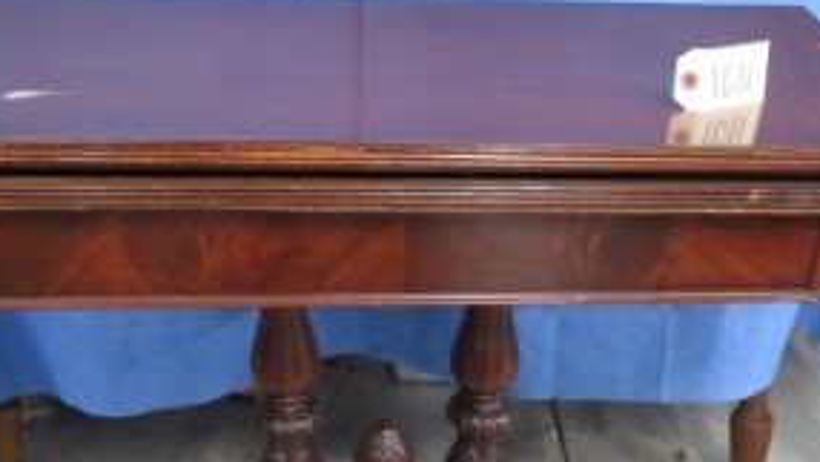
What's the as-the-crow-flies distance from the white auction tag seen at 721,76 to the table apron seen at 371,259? Roughly 316mm
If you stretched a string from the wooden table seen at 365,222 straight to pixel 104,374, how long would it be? Roughly 715mm
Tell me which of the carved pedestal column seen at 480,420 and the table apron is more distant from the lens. The carved pedestal column
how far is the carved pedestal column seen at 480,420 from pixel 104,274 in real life Roughly 517mm
